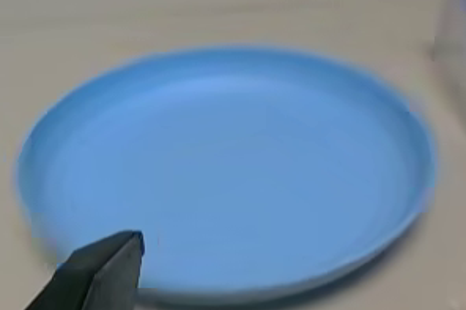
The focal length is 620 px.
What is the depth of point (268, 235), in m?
0.27
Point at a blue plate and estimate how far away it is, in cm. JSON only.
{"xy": [266, 167], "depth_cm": 30.5}
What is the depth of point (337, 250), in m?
0.26
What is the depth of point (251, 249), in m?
0.26
